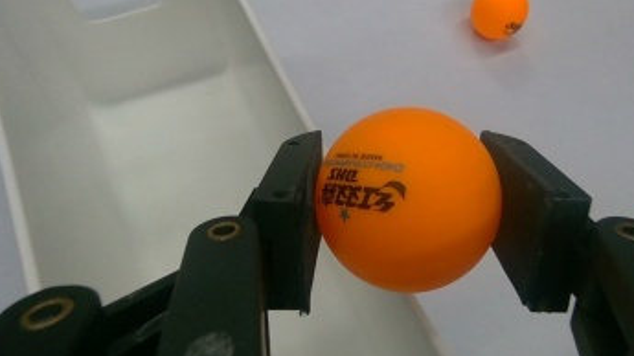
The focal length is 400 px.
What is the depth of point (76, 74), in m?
0.215
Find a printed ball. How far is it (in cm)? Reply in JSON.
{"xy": [408, 197], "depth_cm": 8.0}
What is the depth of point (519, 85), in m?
0.287
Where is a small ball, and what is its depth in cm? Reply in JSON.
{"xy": [500, 10], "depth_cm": 27.6}
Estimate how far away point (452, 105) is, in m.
0.273
